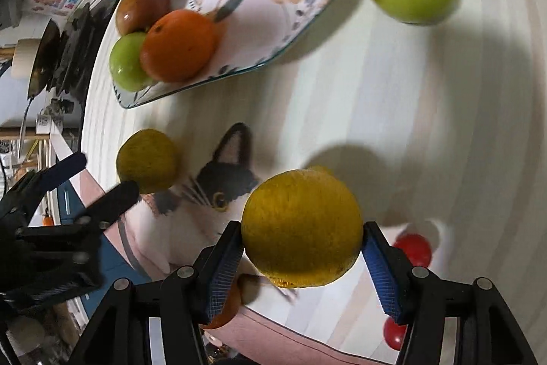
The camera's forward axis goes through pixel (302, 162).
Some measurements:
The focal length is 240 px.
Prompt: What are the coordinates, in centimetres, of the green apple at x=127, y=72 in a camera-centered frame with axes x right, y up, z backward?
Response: [-15.6, 8.3, -15.6]

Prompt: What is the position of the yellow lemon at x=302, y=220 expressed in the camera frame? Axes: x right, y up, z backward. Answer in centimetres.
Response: [0.0, -2.2, -9.2]

